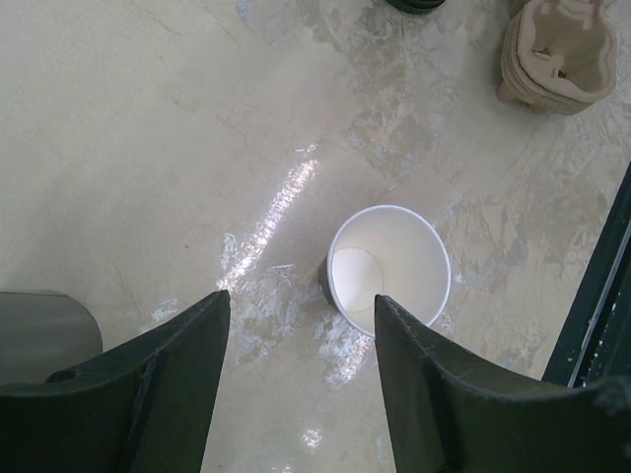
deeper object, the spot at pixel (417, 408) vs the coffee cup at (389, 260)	The coffee cup at (389, 260)
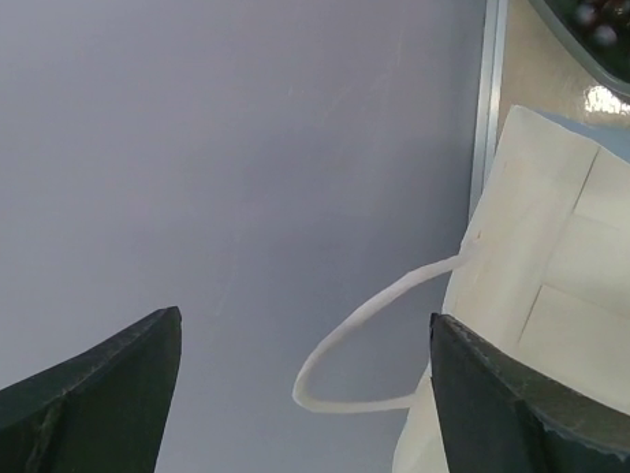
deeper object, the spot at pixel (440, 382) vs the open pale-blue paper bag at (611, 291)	The open pale-blue paper bag at (611, 291)
